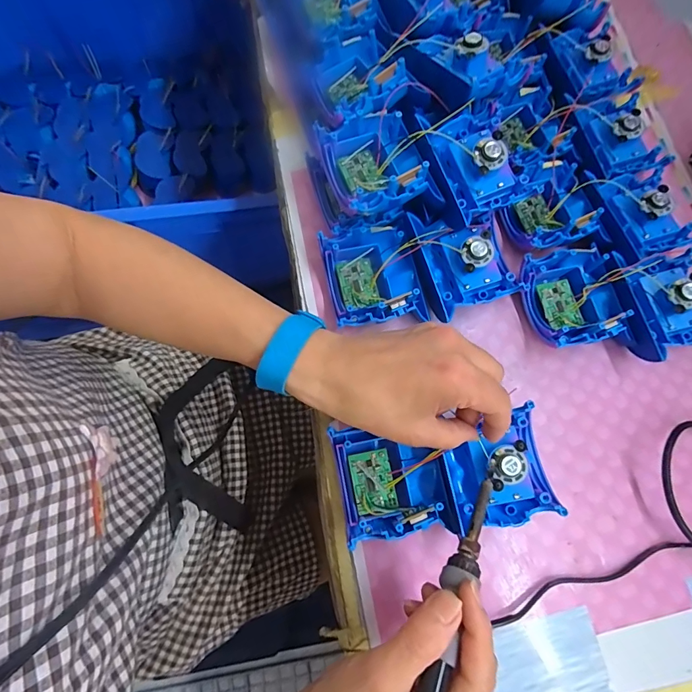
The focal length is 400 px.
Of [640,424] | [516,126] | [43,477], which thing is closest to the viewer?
[43,477]

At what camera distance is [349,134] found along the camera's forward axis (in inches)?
12.84

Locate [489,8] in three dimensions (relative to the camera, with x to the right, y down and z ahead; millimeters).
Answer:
(149, -350, 417)

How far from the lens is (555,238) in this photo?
0.347 meters

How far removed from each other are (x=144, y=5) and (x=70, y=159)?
0.920ft

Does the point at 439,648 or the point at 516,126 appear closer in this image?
the point at 439,648

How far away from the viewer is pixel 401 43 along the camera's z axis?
336mm

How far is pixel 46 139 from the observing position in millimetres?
701

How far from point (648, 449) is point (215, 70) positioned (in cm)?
89.4

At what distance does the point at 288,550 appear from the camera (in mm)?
498

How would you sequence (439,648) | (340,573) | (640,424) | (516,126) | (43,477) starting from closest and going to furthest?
1. (43,477)
2. (439,648)
3. (340,573)
4. (640,424)
5. (516,126)

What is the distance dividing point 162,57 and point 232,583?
86.9cm

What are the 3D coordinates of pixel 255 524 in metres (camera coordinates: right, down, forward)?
(-0.105, 0.207, 0.468)

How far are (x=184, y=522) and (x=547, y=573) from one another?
0.315 metres

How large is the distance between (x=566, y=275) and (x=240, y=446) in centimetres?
37.6

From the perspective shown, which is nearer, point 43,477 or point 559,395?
point 43,477

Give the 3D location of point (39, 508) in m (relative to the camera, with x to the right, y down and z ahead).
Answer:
(-0.139, 0.074, 0.182)

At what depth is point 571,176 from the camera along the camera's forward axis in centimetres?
37.5

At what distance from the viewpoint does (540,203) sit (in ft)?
1.221

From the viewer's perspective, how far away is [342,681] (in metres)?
0.213

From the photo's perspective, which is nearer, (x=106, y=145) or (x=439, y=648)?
(x=439, y=648)

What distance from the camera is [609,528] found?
0.315m

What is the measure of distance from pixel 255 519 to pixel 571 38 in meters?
0.633
